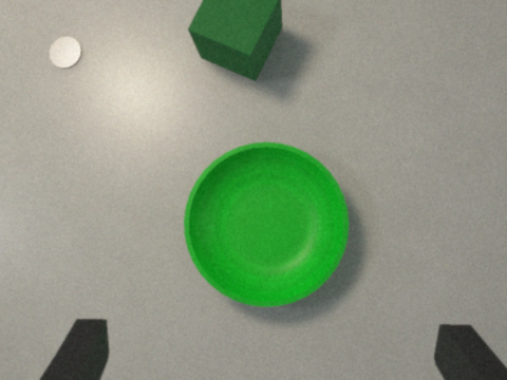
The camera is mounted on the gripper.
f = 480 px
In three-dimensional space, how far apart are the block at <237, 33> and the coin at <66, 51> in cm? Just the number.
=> 12.9
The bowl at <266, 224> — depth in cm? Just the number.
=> 29.3
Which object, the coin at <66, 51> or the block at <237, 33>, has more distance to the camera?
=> coin
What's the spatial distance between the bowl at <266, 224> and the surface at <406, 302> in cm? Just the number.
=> 9.4
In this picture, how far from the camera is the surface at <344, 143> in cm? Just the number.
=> 30.1
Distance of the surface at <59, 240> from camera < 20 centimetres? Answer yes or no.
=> no
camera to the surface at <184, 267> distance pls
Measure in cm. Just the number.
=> 29.8
